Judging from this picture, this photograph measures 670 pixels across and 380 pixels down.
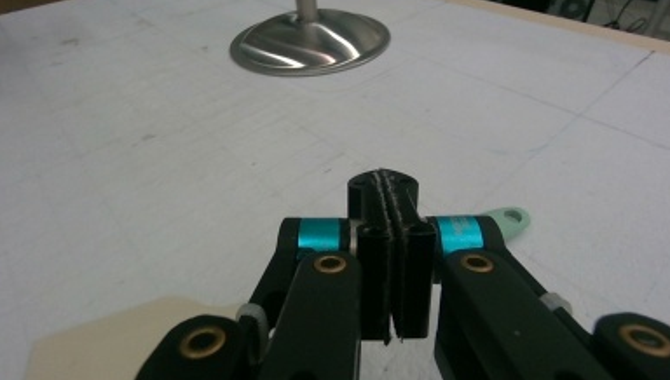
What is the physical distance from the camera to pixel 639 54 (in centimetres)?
29.5

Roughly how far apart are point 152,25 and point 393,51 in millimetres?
273

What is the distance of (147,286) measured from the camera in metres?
0.165

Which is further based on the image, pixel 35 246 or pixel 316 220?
pixel 35 246

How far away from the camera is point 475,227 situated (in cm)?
8.0

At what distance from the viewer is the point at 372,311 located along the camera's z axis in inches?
3.02

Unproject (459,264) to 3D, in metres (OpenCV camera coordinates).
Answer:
(0.023, 0.013, 0.068)

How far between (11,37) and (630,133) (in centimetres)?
57.9

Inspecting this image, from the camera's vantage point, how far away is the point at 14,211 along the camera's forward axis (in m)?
0.206

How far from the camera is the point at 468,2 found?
1.340 ft

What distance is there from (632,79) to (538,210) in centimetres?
16.9

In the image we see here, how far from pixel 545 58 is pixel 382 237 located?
299mm

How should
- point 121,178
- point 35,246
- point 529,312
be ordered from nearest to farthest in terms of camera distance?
point 529,312 < point 35,246 < point 121,178

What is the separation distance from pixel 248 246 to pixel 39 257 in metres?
0.101

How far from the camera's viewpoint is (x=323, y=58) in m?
0.310

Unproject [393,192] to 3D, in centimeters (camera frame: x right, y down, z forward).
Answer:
(1.4, 0.1, 8.9)

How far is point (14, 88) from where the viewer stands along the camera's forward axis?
32.0 centimetres

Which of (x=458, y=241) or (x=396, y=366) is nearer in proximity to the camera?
(x=458, y=241)

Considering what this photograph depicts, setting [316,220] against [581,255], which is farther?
[581,255]

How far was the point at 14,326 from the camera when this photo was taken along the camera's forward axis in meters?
0.155

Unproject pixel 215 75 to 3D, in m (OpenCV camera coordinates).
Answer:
(-0.098, -0.094, 0.311)

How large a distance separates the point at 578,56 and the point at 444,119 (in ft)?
0.493

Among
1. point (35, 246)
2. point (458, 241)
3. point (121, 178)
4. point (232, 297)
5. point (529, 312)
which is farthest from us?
point (121, 178)
